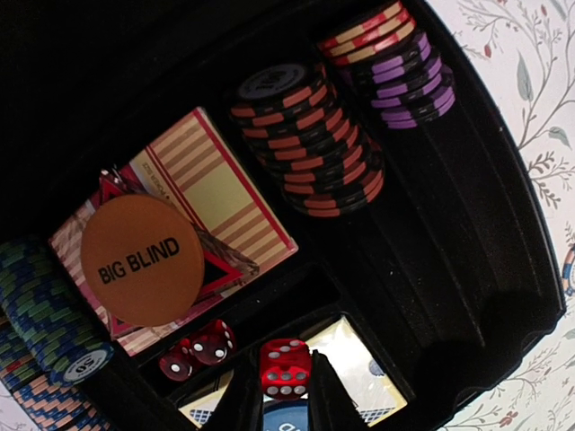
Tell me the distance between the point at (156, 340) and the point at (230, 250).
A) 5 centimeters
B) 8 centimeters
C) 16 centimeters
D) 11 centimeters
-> A
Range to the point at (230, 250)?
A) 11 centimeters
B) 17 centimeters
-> A
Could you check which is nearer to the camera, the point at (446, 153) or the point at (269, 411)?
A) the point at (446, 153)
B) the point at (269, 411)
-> B
